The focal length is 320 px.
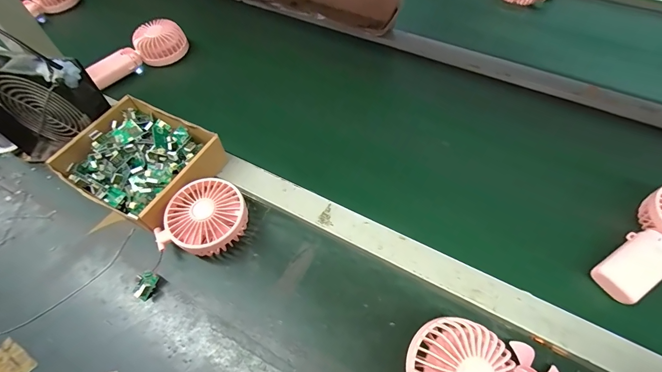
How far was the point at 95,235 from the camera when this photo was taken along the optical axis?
1.302 feet

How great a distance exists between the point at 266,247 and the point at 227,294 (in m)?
0.067

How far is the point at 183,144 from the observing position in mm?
419

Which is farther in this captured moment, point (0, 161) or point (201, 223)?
point (0, 161)

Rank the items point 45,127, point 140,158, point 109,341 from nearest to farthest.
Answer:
point 109,341, point 140,158, point 45,127

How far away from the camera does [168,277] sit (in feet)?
1.226

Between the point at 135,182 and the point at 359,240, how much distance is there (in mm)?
281

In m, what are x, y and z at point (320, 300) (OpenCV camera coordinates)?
(-0.011, 0.126, 0.353)

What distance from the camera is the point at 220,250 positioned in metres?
0.383

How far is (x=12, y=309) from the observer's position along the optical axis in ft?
1.153

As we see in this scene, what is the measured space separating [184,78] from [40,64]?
0.259 m

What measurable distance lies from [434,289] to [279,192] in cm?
22.0

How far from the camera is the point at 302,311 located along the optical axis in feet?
1.142

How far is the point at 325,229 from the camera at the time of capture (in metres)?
0.399

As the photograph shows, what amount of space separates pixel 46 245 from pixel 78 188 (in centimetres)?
8.1

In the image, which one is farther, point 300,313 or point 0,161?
point 0,161

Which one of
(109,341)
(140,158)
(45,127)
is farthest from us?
(45,127)

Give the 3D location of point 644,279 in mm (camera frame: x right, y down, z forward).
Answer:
(335, 100, 346)

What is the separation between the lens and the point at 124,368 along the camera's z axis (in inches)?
12.72

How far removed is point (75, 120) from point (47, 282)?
8.51 inches

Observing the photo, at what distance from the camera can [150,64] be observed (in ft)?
1.903

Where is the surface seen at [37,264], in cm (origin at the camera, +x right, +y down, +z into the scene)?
(-34.4, 9.2, 38.0)

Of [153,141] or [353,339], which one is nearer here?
[353,339]
